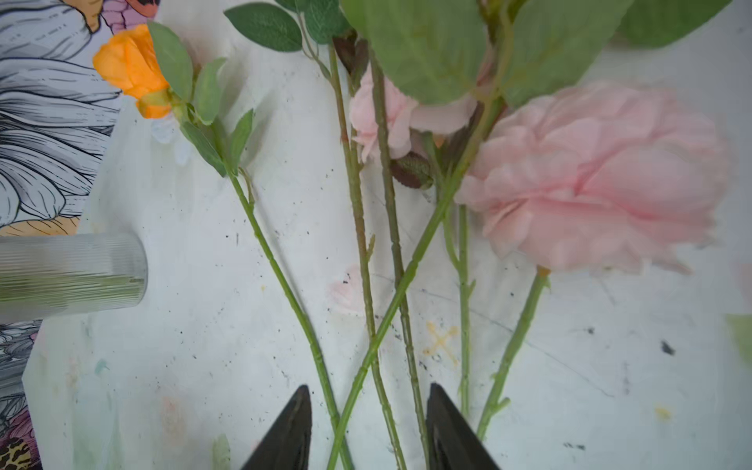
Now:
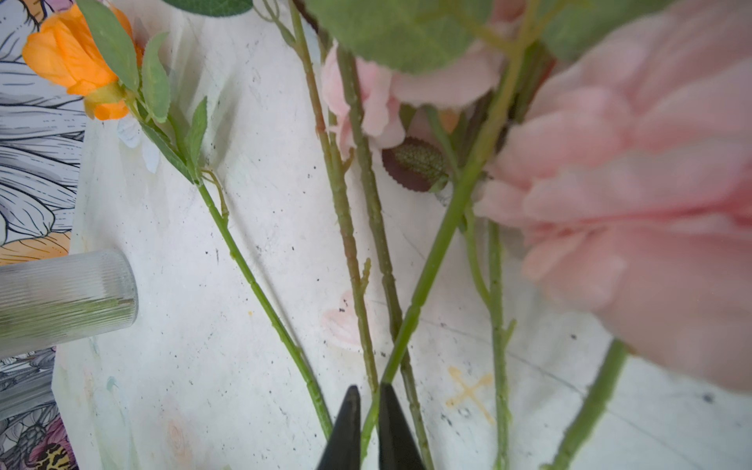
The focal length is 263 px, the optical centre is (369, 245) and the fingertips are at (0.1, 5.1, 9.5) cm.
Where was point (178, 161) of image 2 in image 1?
[215, 157]
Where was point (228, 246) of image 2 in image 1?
[252, 227]
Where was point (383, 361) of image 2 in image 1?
[378, 320]
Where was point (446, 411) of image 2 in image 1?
[423, 358]
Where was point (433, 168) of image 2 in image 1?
[423, 173]
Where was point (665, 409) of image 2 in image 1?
[567, 341]
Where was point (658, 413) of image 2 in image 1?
[563, 344]
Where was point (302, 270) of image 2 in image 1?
[314, 250]
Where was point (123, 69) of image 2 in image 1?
[177, 80]
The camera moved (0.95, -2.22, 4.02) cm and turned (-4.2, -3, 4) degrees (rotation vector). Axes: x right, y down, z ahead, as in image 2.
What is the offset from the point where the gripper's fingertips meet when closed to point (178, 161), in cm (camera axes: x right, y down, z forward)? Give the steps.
Match in image 1: (215, 157)
Lens distortion: small
Corrected for the turn = (215, 157) rotated by (4.2, 3, -4) degrees = (223, 149)
Shift in x = 223 - 178 = 45 px
Pixels from centre = 223 - 369 = -146 px
Depth = (focal length * move right - pixels from centre * move ahead) / shift = (263 * 0.95 - (-146) * 4.02) / 45 = (249.85 - (-586.92)) / 45 = 836.77 / 45 = 18.6 cm
Right of the camera ≈ -13.5 cm
Down from the camera ≈ -5.5 cm
Offset = (right, down, depth) - fingertips = (-13.5, -5.5, 18.6) - (0.1, 5.1, 9.5) = (-13.6, -10.6, 9.1) cm
Would closing now pinch that exact spot? no
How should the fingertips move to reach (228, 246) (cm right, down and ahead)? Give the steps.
Match in image 1: (252, 227)
Lens distortion: small
Corrected for the turn = (252, 227) rotated by (4.2, 3, -4) degrees = (266, 216)
Shift in x = 266 - 228 = 38 px
Pixels from centre = 266 - 369 = -103 px
Depth = (focal length * move right - pixels from centre * move ahead) / shift = (263 * 0.95 - (-103) * 4.02) / 38 = (249.85 - (-414.06)) / 38 = 663.91 / 38 = 17.5 cm
Right of the camera = (x - centre x) * depth / focal length = (228 - 369) * 17.5 / 263 = -9.4 cm
Down from the camera = (y - centre y) * depth / focal length = (246 - 245) * 17.5 / 263 = 0.1 cm
Offset = (right, down, depth) - fingertips = (-9.4, 0.1, 17.5) - (0.1, 5.1, 9.5) = (-9.5, -5.0, 8.0) cm
Would closing now pinch that exact spot? no
